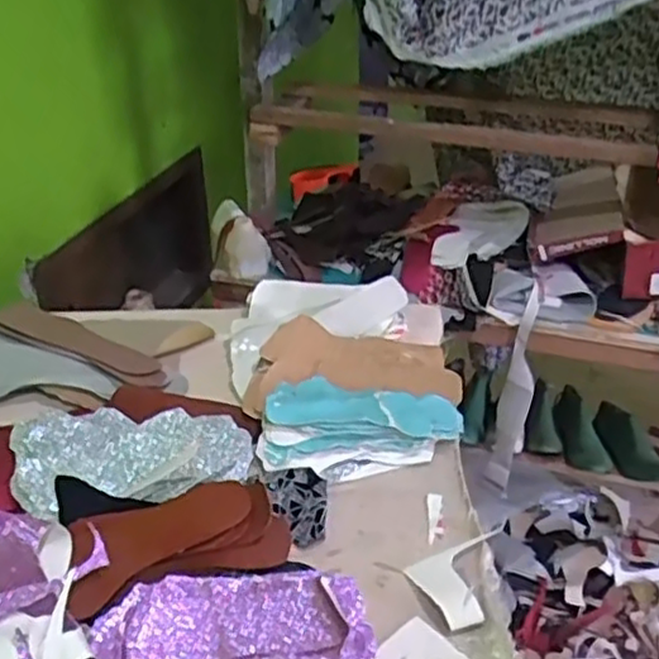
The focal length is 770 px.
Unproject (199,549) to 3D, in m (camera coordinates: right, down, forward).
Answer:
(-0.110, 0.186, 0.645)

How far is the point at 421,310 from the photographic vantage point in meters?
0.971

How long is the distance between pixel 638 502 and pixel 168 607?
1.401 metres

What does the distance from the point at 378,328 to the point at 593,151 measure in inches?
21.30

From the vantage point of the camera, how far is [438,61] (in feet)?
3.889

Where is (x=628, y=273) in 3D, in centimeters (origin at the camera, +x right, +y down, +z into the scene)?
(47.4, -8.8, 122.6)

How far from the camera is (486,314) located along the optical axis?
1.227m

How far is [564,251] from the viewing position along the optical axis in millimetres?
1228

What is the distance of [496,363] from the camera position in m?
1.870

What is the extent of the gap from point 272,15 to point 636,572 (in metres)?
1.263

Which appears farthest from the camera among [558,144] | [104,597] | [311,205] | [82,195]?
[82,195]

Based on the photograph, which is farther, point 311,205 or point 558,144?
point 311,205

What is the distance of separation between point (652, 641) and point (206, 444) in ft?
3.604

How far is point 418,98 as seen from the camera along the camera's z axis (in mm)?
1476

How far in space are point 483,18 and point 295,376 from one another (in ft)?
2.142

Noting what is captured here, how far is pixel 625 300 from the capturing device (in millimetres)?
1242

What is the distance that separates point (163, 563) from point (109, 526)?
0.055 metres

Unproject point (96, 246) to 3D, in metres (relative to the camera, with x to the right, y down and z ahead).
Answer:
(-0.618, -0.222, 2.029)

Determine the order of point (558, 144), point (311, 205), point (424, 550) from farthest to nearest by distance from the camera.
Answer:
point (311, 205) → point (558, 144) → point (424, 550)

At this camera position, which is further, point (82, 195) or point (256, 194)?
point (82, 195)

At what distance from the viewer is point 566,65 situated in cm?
142.0

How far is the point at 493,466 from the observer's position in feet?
4.555
